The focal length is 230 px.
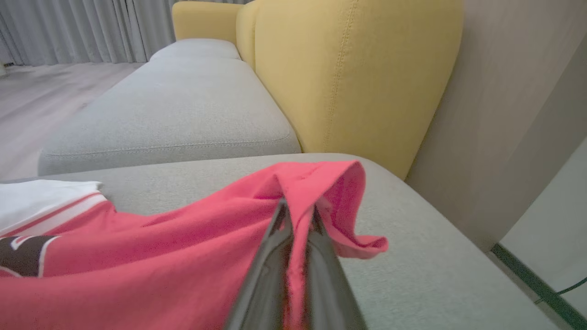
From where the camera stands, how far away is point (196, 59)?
1109mm

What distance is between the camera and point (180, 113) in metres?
0.522

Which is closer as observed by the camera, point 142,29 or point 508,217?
point 508,217

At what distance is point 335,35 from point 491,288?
451mm

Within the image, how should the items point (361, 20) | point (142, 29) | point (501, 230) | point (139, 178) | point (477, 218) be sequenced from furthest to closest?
point (142, 29) > point (501, 230) > point (477, 218) > point (361, 20) > point (139, 178)

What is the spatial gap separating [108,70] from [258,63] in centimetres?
225.7

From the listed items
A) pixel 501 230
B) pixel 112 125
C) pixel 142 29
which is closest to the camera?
pixel 112 125

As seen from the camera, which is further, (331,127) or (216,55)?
(216,55)

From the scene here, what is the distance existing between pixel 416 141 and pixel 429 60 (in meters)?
0.192

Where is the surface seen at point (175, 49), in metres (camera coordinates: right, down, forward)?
(-0.801, -0.914, 1.512)

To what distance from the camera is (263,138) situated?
1.698 feet

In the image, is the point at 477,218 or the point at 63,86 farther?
the point at 63,86

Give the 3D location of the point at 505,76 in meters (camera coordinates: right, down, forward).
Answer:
(0.406, -0.204, 0.413)

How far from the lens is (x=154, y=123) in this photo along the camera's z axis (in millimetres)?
484

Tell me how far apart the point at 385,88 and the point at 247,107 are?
13.54 inches

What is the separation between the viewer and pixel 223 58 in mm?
1207

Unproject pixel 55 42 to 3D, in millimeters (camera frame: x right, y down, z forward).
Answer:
(-2816, -1663, 2483)

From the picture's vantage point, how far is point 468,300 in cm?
19.6

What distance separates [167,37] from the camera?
2.795 metres

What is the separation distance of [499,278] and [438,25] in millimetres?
449

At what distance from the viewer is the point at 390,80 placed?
452mm

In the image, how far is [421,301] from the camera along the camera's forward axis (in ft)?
0.624

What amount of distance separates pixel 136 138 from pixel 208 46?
1.525m
